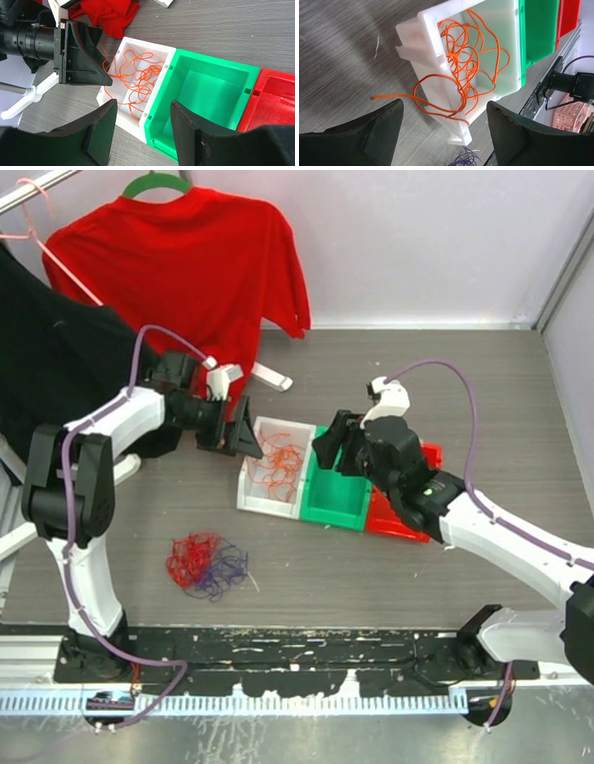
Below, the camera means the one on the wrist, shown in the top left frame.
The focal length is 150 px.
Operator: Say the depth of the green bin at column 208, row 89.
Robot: 28.7 centimetres
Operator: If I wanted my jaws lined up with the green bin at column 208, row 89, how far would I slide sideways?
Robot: right 12.3 centimetres
